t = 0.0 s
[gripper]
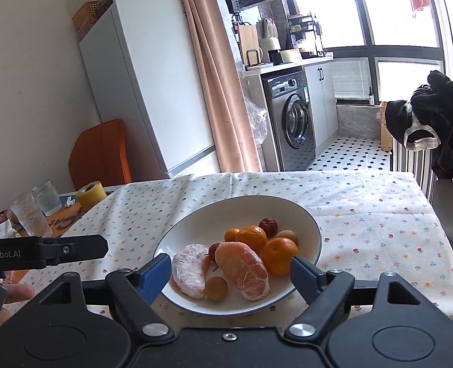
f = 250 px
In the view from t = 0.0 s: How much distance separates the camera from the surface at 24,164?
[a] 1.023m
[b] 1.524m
[a] 1.023m
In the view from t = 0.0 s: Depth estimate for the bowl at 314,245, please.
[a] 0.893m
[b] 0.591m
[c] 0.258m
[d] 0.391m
[c] 0.258m
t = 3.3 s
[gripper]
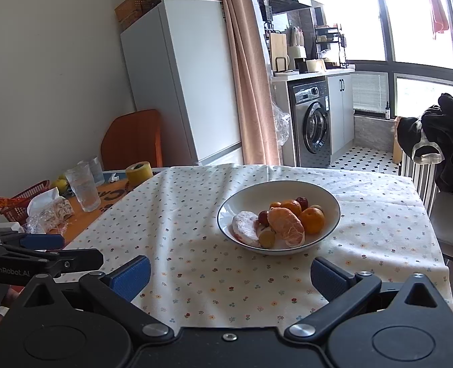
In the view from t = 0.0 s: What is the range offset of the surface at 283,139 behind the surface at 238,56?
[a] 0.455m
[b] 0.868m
[a] 0.455m
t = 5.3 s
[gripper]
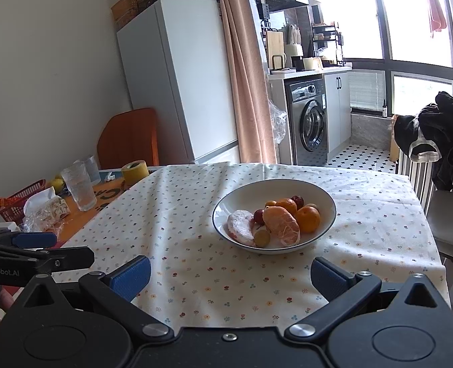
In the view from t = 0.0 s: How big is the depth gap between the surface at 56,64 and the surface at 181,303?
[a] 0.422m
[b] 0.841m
[b] 0.841m
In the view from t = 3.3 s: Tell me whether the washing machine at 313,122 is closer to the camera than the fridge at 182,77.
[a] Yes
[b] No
[b] No
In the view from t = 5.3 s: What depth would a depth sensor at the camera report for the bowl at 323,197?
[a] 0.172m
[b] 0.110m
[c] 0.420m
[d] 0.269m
[c] 0.420m
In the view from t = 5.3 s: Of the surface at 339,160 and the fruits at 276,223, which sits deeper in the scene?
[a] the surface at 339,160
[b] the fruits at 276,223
[a] the surface at 339,160
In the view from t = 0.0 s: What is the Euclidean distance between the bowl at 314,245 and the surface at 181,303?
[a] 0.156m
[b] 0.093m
[a] 0.156m
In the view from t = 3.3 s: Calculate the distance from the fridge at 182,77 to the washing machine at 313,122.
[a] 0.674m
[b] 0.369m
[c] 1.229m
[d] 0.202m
[c] 1.229m
